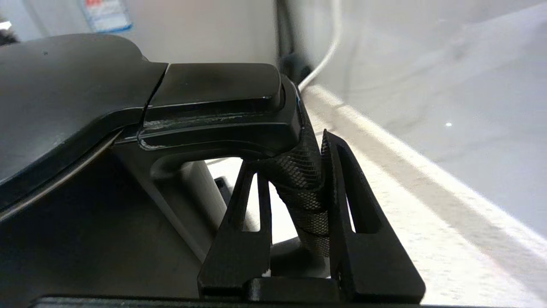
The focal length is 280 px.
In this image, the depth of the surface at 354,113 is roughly four hundred twenty-three millimetres.
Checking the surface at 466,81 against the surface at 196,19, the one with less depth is the surface at 466,81.
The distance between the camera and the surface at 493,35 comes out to two hundred twenty-one millimetres.
